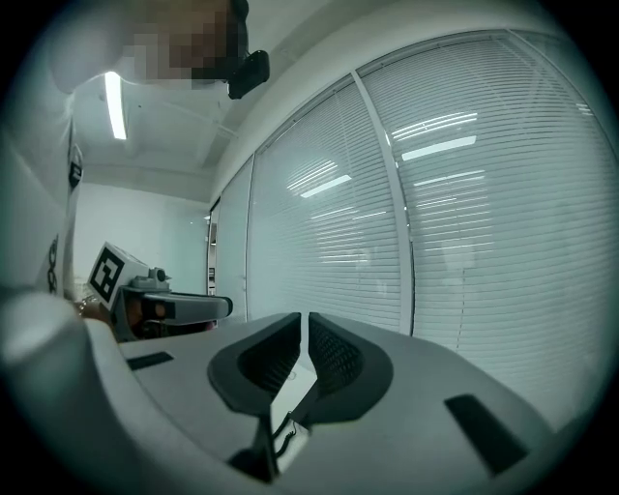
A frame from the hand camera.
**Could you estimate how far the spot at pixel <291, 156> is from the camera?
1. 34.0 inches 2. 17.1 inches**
1

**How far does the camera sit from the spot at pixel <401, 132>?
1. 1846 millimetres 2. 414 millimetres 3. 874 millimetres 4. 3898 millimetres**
2

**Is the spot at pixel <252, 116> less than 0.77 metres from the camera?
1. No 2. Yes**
1

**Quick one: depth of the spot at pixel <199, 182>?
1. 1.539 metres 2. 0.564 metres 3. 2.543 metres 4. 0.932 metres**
3

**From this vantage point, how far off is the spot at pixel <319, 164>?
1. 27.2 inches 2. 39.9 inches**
1

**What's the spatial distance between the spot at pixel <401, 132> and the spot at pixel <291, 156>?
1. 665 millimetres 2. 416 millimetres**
1

